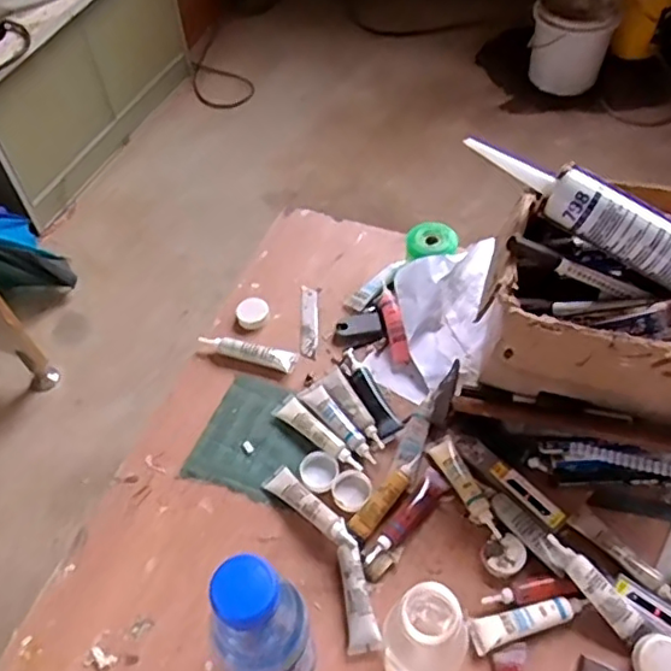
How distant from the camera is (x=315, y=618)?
1.809 feet

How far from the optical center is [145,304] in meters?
1.71

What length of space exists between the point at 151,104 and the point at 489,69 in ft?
3.92

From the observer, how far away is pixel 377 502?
0.60 meters

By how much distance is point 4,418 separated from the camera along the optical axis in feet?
4.94

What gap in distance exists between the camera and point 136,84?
1963mm

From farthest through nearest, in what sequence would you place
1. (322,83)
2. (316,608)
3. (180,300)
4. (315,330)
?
1. (322,83)
2. (180,300)
3. (315,330)
4. (316,608)

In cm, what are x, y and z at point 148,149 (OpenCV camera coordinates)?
(-59.1, -58.7, 214.9)

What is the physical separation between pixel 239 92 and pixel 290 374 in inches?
67.62

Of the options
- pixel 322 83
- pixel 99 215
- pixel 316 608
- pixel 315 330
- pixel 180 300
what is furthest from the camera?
pixel 322 83

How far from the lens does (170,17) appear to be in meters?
2.04

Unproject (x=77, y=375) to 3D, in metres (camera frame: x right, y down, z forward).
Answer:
(-0.600, 0.093, 1.578)

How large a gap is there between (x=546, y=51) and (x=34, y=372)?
1.96m

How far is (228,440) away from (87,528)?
147mm

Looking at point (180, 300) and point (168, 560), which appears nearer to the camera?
point (168, 560)

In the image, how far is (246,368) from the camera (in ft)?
2.32

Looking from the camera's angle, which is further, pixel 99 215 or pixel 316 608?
pixel 99 215

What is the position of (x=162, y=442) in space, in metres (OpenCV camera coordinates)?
(-0.169, 0.104, 0.661)

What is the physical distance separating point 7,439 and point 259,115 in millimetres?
1254

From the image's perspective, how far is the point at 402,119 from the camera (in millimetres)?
2133

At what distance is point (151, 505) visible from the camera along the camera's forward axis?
2.033 ft

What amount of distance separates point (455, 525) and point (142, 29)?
71.78 inches

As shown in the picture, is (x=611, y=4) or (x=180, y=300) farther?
(x=611, y=4)
